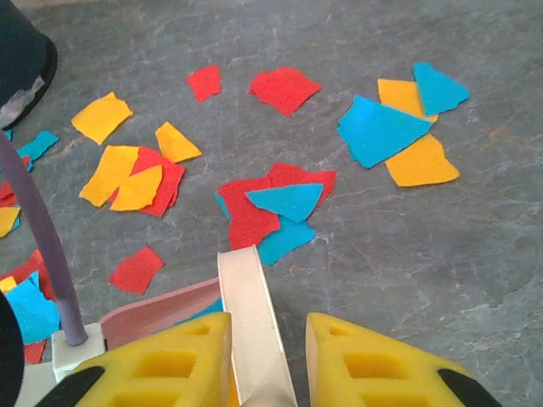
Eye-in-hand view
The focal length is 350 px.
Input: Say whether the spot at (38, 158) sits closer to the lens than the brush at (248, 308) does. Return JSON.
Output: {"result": false}
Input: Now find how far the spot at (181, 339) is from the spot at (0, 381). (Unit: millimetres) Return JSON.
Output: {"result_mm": 62}
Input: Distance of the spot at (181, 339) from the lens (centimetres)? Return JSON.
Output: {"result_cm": 7.6}
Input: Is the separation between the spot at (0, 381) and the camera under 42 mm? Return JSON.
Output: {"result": false}
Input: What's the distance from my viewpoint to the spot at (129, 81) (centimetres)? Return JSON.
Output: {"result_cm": 43.4}
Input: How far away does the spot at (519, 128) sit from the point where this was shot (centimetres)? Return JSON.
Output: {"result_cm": 30.6}
